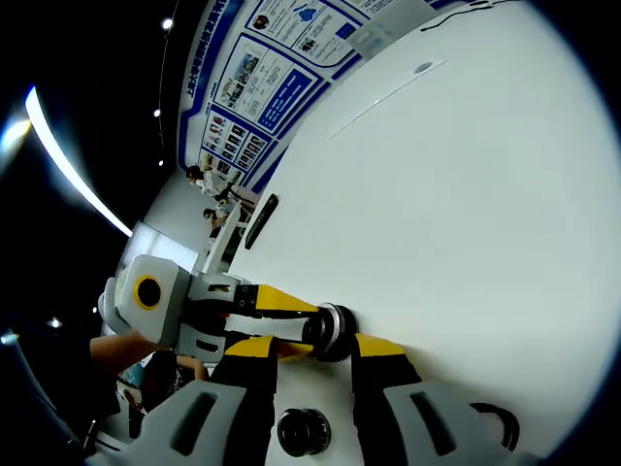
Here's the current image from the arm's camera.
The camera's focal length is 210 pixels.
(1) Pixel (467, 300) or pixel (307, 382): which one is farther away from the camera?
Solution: Pixel (307, 382)
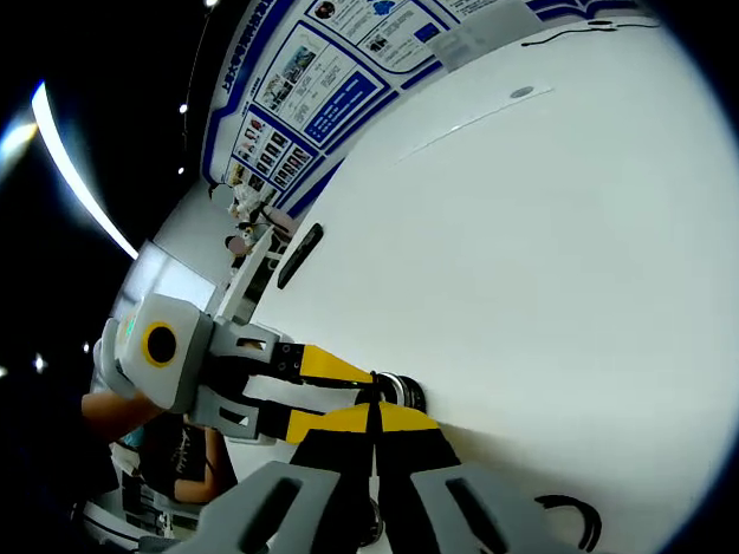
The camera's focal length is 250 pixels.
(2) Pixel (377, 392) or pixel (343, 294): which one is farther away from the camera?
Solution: Pixel (343, 294)
